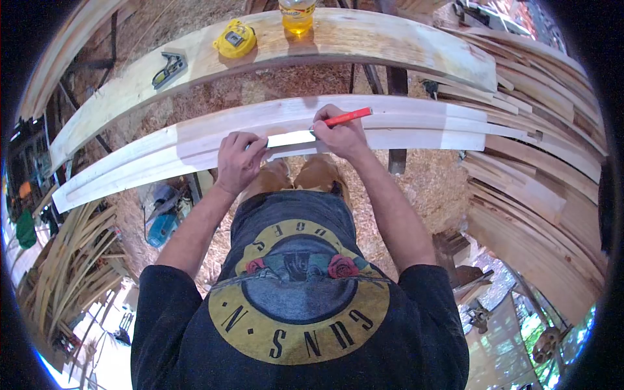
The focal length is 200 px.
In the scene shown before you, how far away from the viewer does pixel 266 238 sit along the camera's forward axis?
297 millimetres

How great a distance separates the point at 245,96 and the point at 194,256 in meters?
1.053

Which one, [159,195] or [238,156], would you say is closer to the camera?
[238,156]

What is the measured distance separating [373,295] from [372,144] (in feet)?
1.174

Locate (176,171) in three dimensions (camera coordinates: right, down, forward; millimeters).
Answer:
(-350, -90, 444)

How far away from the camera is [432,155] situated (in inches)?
49.39

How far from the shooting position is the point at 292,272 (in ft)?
0.836

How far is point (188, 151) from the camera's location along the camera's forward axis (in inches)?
16.43

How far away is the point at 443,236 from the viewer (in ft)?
4.926

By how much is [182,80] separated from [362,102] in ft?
1.346

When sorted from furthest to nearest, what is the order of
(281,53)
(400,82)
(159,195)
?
1. (159,195)
2. (400,82)
3. (281,53)

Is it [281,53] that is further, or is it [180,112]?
[180,112]

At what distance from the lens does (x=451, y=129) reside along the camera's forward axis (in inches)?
16.40

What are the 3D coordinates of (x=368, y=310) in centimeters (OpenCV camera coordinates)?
(6.9, 12.0, 19.9)

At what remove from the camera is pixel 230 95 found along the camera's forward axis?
40.53 inches

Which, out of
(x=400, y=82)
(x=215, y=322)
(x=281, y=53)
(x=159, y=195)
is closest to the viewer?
(x=215, y=322)

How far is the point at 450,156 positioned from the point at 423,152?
26.9 cm

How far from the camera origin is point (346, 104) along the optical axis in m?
0.396

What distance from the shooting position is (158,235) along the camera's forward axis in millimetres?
532

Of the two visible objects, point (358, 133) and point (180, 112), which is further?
point (180, 112)

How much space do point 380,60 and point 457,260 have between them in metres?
1.823

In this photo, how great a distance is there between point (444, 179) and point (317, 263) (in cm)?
153.5

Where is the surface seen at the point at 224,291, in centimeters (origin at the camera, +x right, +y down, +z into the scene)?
(-9.7, 10.0, 20.4)
